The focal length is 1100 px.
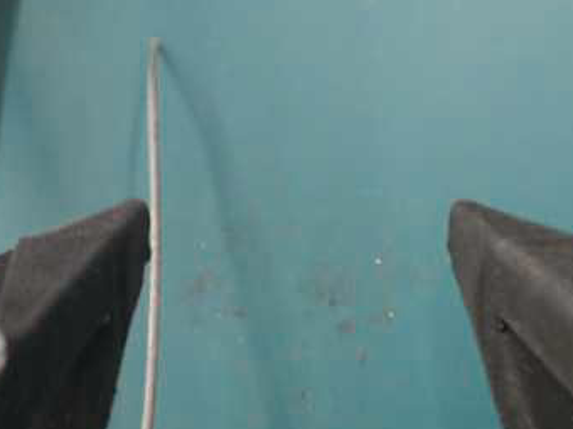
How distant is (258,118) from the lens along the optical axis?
281 mm

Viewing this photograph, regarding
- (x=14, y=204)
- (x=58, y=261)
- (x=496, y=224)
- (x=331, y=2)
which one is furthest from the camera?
(x=331, y=2)

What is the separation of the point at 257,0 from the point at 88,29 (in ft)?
0.15

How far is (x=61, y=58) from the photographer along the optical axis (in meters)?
0.28

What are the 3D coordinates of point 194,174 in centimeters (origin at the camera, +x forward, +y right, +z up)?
(27.3, -2.3, 1.0)

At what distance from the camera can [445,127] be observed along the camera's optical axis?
282 mm

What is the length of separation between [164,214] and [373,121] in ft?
0.19

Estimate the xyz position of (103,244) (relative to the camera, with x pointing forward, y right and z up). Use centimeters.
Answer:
(12.0, -2.0, -0.3)

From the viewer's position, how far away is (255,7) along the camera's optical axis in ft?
0.96

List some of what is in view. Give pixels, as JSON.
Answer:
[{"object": "wire", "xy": [155, 263]}]

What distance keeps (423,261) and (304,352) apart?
3.7cm

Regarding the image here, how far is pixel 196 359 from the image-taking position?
0.835 ft

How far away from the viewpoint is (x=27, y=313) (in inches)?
3.82

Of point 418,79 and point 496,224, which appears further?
point 418,79

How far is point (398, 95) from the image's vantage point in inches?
11.22

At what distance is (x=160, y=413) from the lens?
249mm

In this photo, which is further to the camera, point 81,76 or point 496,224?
point 81,76
